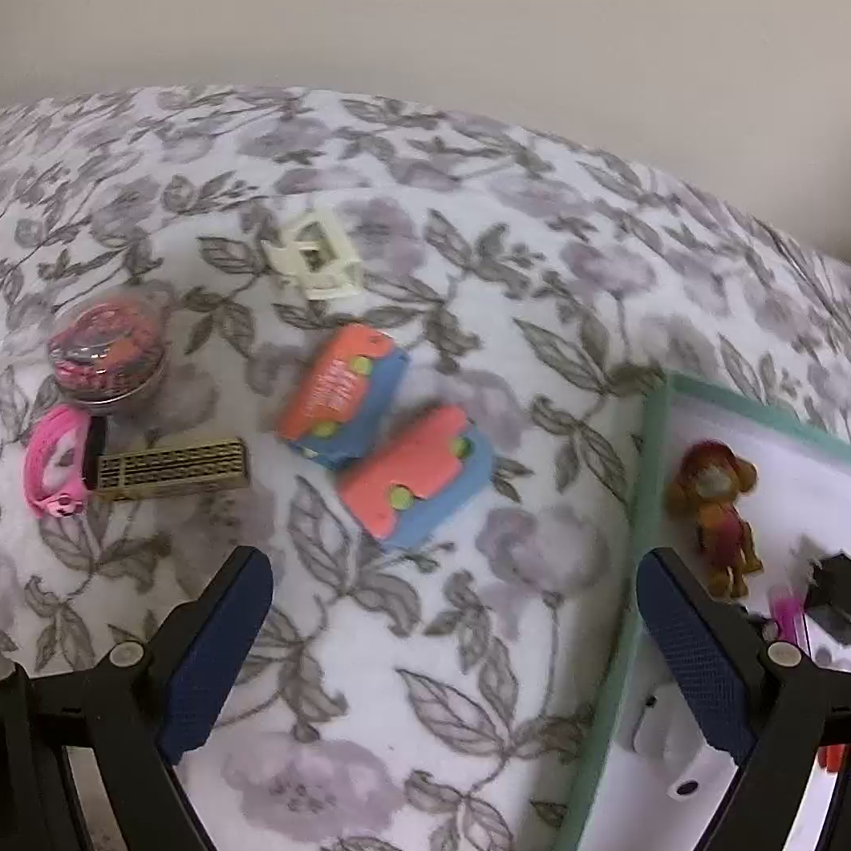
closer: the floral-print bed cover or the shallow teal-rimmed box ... The floral-print bed cover.
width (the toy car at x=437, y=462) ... 4.1 cm.
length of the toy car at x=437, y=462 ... 6.8 cm.
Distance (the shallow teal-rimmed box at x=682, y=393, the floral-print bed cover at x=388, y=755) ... 23.8 cm.
